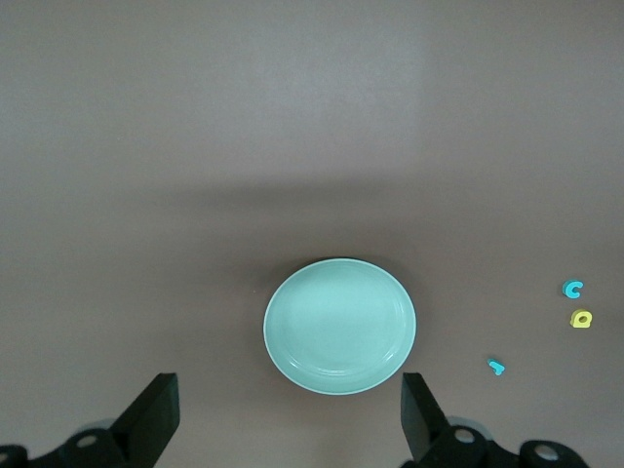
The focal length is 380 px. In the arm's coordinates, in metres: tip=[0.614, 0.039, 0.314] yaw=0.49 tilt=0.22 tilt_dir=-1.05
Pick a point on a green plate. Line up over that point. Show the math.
Green plate: pixel (341, 317)
Where the gripper would land: (304, 210)
Offset right in the picture ≈ 0.047 m
Offset up in the picture ≈ -0.145 m
Picture right, in the arm's axes = (cos(yaw), sin(yaw)) = (cos(0.49), sin(0.49)) = (0.882, 0.471)
Picture up, in the arm's axes = (-sin(yaw), cos(yaw)) = (-0.471, 0.882)
Move = offset right × picture right + offset up × picture up = 0.047 × (0.882, 0.471) + (-0.145) × (-0.471, 0.882) = (0.110, -0.106) m
New position = tip + move = (0.614, 0.039) + (0.110, -0.106) = (0.724, -0.067) m
Distance to move = √(0.110² + (-0.106)²) = 0.153 m
Lined up to begin with (within 0.02 m)? 0.153 ≥ 0.02, so no
